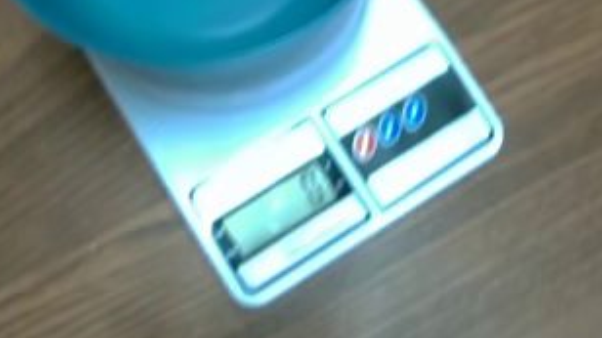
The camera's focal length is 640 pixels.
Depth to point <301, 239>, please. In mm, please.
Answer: 294
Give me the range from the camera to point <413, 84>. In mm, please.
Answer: 304
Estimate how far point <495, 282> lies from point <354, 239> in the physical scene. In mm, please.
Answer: 73
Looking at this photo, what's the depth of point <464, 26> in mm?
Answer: 332
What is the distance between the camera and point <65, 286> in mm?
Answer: 304
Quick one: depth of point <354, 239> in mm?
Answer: 296
